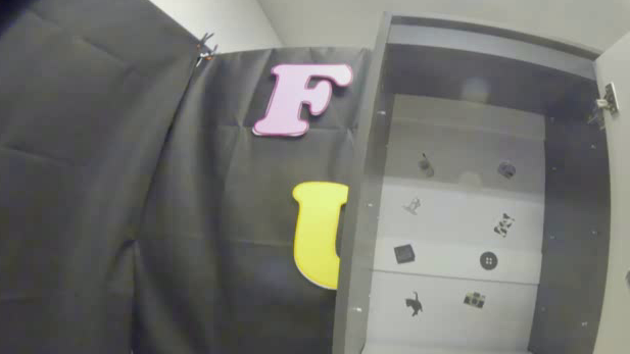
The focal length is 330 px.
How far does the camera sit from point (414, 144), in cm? 71.0cm
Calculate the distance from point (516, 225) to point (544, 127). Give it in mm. 297mm
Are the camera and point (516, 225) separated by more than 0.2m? yes
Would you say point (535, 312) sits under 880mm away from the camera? yes
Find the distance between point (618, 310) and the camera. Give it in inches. 9.4in
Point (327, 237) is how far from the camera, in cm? 85.2cm
